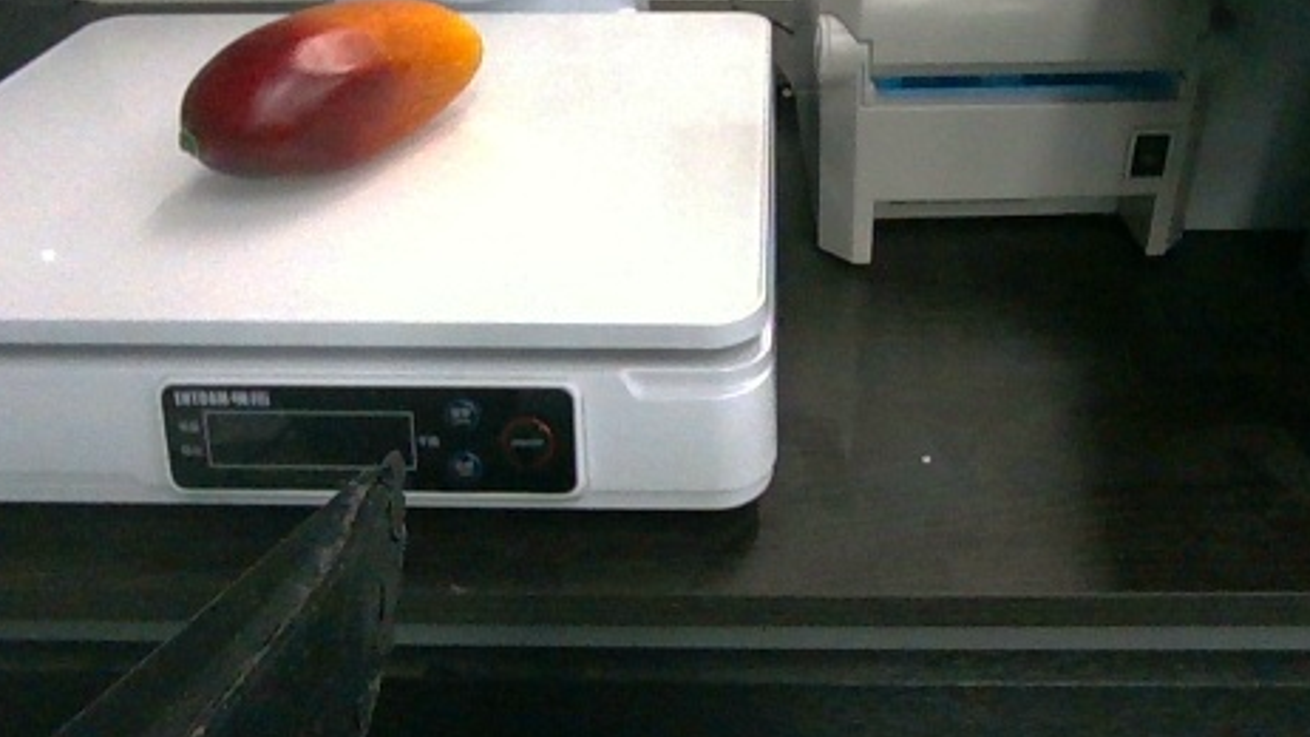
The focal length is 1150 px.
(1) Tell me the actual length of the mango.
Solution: 12.1 centimetres
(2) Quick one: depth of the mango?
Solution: 40.3 centimetres
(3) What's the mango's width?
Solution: 6.0 centimetres
